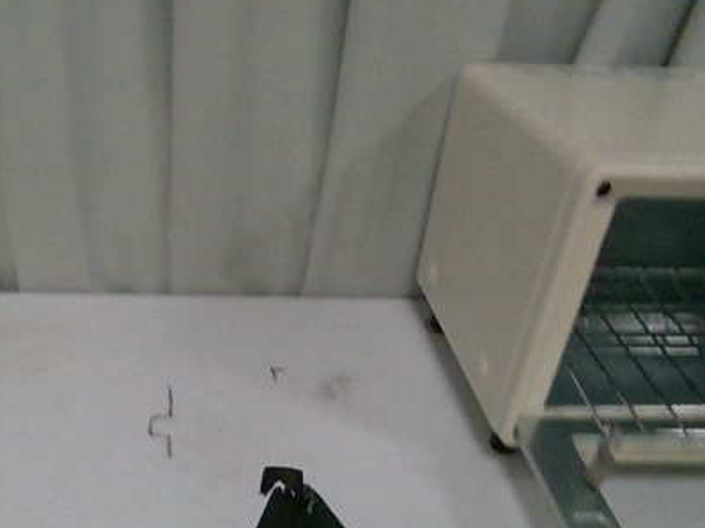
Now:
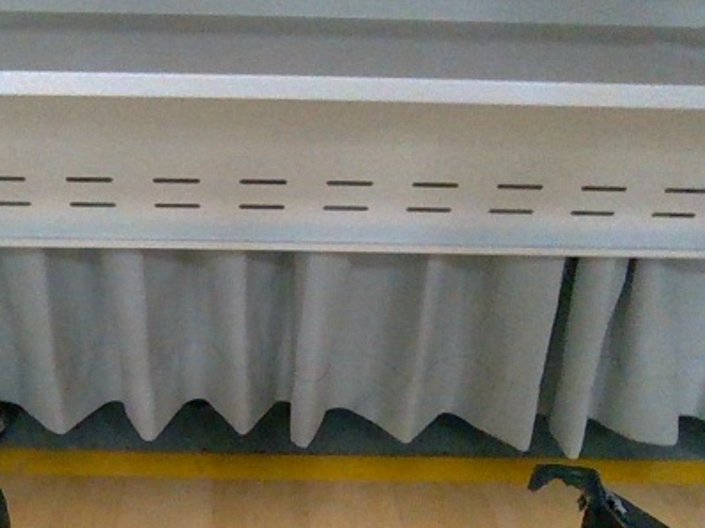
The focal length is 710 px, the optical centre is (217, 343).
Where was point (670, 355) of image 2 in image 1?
hidden
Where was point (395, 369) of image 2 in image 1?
hidden
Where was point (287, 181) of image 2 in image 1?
hidden
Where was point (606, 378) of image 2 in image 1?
hidden
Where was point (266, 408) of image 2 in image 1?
hidden
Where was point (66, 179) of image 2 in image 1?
hidden
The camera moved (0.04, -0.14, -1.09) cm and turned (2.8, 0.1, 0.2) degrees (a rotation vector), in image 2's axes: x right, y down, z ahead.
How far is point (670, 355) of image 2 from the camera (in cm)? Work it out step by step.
Match in image 1: hidden, so can't triangulate
Estimated depth: about 86.0 cm
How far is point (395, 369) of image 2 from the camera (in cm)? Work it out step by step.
Match in image 1: hidden, so can't triangulate
Estimated depth: about 92.1 cm
